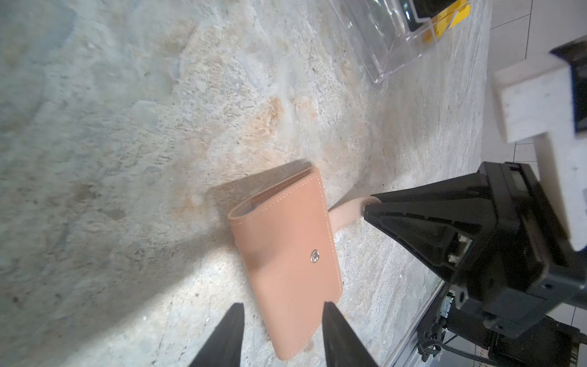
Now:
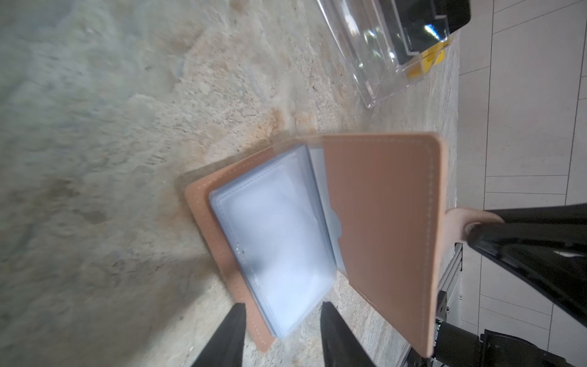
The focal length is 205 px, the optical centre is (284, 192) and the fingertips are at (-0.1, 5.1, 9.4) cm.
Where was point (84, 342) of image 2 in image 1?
[119, 314]
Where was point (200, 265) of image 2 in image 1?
[210, 250]
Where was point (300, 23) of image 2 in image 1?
[296, 1]
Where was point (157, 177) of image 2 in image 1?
[165, 175]
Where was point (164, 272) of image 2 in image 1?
[179, 257]
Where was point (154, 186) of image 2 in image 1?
[163, 183]
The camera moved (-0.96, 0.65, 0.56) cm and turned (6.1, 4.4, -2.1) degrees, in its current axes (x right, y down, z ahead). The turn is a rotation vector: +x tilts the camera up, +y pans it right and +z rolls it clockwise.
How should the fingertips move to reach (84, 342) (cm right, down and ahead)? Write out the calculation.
Same point in image 1: (119, 314)
Lens distortion: small, but non-square pixels can throw off triangulation
Depth by eye: about 7.6 cm
Right of the camera: about -7.5 cm
Down from the camera: about 5.2 cm
Offset = (right, down, depth) - fingertips = (-7.5, 5.2, 7.6) - (-0.1, 5.1, 9.4) = (-7.4, 0.1, -1.8) cm
Between the fingers? no
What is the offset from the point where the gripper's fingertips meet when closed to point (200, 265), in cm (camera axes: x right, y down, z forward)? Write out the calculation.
Same point in image 1: (210, 250)
Lens distortion: small
With the camera's turn undone = (210, 250) rotated by (-6.1, -4.4, 2.1) degrees = (186, 273)
Parallax in x = 186 - 200 = -14 px
Pixels from centre = 186 - 284 = -98 px
Depth = (focal length * move right - pixels from centre * move ahead) / parallax = (205 * (-0.96) - (-98) * 0.56) / (-14) = (-196.8 - (-54.88)) / (-14) = -141.92 / (-14) = 10.1 cm
Right of the camera: about -4.1 cm
Down from the camera: about 3.3 cm
Offset = (right, down, depth) - fingertips = (-4.1, 3.3, 10.1) - (-0.1, 5.1, 9.4) = (-4.0, -1.8, 0.7) cm
Between the fingers? maybe
